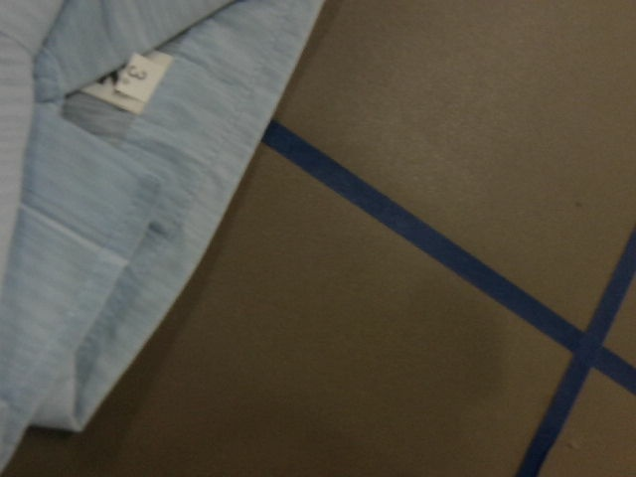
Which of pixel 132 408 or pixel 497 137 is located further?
pixel 497 137

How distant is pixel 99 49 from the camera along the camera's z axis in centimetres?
16.0

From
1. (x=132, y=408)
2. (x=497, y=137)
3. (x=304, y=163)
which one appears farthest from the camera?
(x=497, y=137)

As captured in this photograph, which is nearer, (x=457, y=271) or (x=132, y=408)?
(x=132, y=408)

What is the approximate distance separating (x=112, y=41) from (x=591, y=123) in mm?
200

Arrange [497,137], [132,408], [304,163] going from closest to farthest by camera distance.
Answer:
[132,408], [304,163], [497,137]

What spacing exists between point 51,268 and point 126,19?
9.0cm

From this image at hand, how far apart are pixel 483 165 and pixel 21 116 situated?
6.74 inches

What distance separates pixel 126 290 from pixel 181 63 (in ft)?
0.270

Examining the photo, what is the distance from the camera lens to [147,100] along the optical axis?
0.528ft

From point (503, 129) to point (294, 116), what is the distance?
0.090 metres

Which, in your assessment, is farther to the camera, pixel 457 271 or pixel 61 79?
pixel 457 271

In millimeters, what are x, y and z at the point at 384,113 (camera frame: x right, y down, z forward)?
(26, -49, 182)

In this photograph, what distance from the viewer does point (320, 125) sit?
0.576ft

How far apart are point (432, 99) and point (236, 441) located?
15.0 centimetres

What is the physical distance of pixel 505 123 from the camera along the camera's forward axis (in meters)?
0.195

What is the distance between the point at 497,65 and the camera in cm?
19.7

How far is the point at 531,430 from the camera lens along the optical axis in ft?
0.596

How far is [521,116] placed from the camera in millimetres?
197

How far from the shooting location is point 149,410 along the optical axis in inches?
5.99

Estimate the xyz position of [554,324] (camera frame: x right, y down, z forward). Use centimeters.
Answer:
(9.7, 3.6, 18.9)

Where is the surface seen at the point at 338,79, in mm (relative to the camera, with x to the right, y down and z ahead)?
(7, -61, 179)

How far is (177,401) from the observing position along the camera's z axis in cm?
15.4
